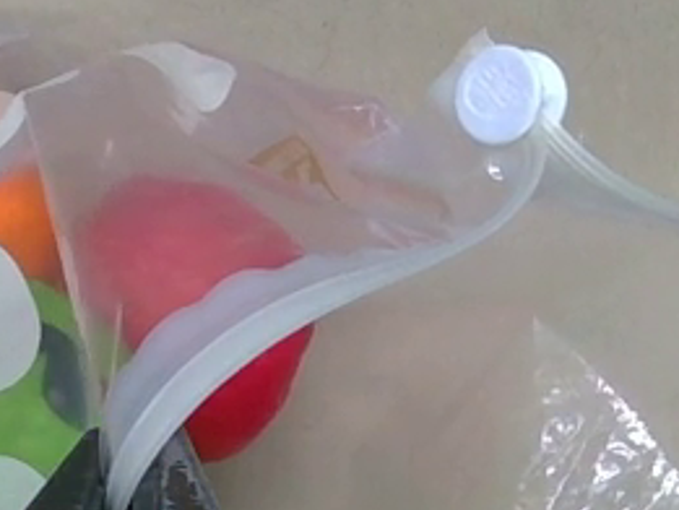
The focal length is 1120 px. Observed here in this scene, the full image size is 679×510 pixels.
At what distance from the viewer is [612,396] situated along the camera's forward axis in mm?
377

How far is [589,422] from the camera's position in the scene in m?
0.37

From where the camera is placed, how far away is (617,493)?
1.217ft

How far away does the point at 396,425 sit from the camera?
0.36 meters

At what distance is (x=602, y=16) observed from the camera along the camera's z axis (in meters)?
0.40

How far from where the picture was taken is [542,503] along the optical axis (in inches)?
14.41

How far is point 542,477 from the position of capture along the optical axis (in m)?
0.37

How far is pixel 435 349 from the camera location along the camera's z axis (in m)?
0.37

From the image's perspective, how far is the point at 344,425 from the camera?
358 millimetres
